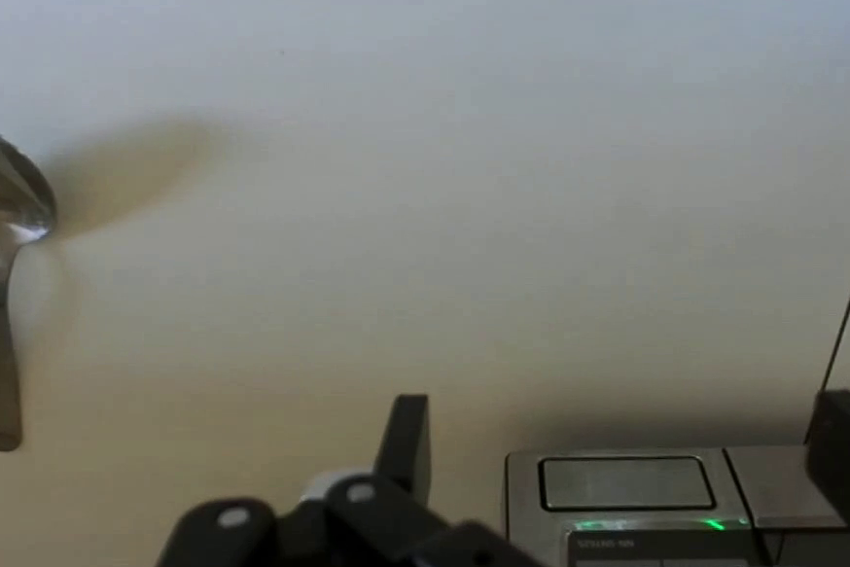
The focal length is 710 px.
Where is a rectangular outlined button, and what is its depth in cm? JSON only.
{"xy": [626, 485], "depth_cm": 27.6}
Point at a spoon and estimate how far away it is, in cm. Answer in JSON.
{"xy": [1, 296], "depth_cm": 28.7}
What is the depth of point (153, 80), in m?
0.240
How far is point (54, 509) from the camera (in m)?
0.355
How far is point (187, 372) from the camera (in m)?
0.306
